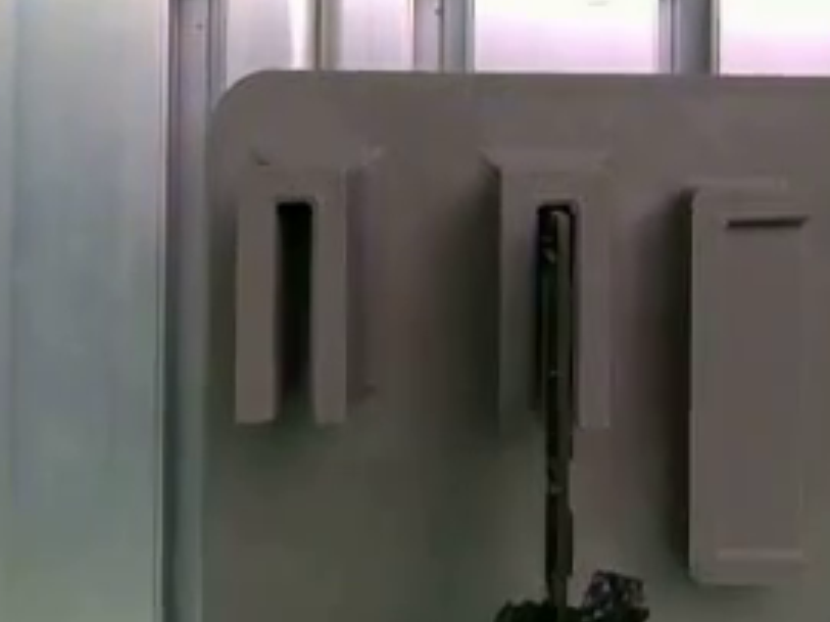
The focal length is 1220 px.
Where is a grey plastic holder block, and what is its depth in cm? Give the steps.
Location: (745, 231)
Edge pixels: (748, 185), (748, 583)
Apparent span = 583 - 185 = 398 px
Physical span ≈ 5.8 cm
Depth = focal length · physical span / apparent span = 1220 · 5.8 / 398 = 17.8 cm
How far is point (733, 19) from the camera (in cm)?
19.7
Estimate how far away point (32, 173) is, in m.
0.195
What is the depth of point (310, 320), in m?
0.167
